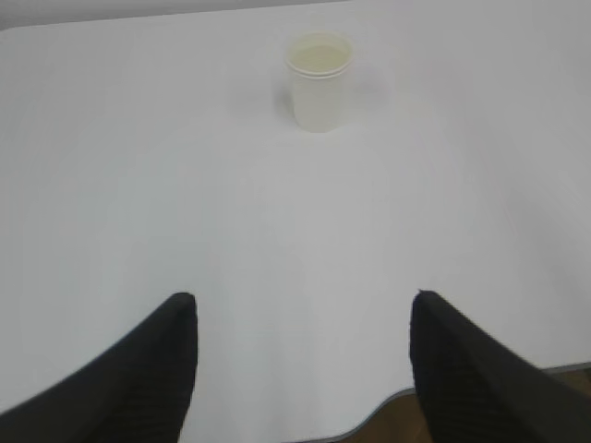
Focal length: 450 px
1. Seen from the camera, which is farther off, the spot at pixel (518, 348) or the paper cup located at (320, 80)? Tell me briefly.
The more distant is the paper cup located at (320, 80).
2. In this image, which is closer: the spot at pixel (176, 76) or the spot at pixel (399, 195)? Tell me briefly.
Pretty sure it's the spot at pixel (399, 195).
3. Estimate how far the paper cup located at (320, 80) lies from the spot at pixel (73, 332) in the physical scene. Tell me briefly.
Estimated: 29.0 cm.
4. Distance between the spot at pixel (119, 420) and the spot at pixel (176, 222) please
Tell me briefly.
roughly 33.3 cm
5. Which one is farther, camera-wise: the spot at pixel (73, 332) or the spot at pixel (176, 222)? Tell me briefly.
That's the spot at pixel (176, 222).
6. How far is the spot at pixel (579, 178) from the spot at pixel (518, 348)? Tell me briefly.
~19.5 cm
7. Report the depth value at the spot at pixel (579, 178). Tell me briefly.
Roughly 42.8 cm.
